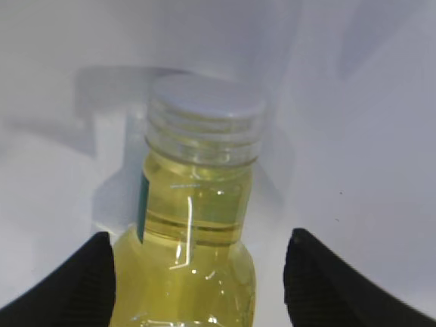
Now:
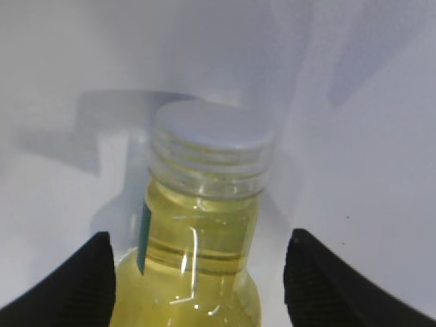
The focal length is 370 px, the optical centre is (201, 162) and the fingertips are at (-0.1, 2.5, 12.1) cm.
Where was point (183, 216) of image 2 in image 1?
[180, 185]
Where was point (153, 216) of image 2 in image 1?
[150, 185]
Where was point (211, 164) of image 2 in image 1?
[205, 132]
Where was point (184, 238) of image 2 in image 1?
[181, 206]
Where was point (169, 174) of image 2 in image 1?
[165, 144]
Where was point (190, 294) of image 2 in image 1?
[188, 260]
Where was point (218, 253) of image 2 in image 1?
[213, 224]
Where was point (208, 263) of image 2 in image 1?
[204, 233]
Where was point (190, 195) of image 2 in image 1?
[185, 164]
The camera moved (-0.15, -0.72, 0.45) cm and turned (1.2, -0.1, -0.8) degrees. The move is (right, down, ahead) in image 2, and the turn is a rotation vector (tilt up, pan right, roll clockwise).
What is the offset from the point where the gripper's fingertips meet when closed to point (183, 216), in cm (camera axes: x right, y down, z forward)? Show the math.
Match in image 1: (180, 185)
Lens distortion: small
Corrected for the turn = (180, 185) rotated by (-1.2, 0.1, 0.8) degrees = (180, 192)
Shift in y = 192 − 216 = -24 px
Pixels from centre = 192 − 162 = 30 px
Depth = (focal length × move down − pixels from centre × move ahead) / shift = (370 × (-0.72) − 30 × 0.45) / (-24) = (-266.4 − 13.5) / (-24) = -279.9 / (-24) = 11.7 cm
Right of the camera = (x − centre x) × depth / focal length = (183 − 201) × 11.7 / 370 = -0.6 cm
Down from the camera = (y − centre y) × depth / focal length = (216 − 162) × 11.7 / 370 = 1.7 cm
From the fingertips = (right, down, depth) − fingertips = (-0.6, 1.7, 11.7) − (-0.1, 2.5, 12.1) = (-0.5, -0.8, -0.4) cm
Would the fingertips close on that exact spot? yes
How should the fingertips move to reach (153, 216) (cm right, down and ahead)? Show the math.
Match in image 1: (150, 185)
Lens distortion: small
Corrected for the turn = (150, 185) rotated by (-1.2, 0.1, 0.8) degrees = (150, 192)
Shift in y = 192 − 216 = -24 px
Pixels from centre = 192 − 162 = 30 px
Depth = (focal length × move down − pixels from centre × move ahead) / shift = (370 × (-0.72) − 30 × 0.45) / (-24) = (-266.4 − 13.5) / (-24) = -279.9 / (-24) = 11.7 cm
Right of the camera = (x − centre x) × depth / focal length = (153 − 201) × 11.7 / 370 = -1.5 cm
Down from the camera = (y − centre y) × depth / focal length = (216 − 162) × 11.7 / 370 = 1.7 cm
From the fingertips = (right, down, depth) − fingertips = (-1.5, 1.7, 11.7) − (-0.1, 2.5, 12.1) = (-1.4, -0.8, -0.4) cm
Would the fingertips close on that exact spot? yes
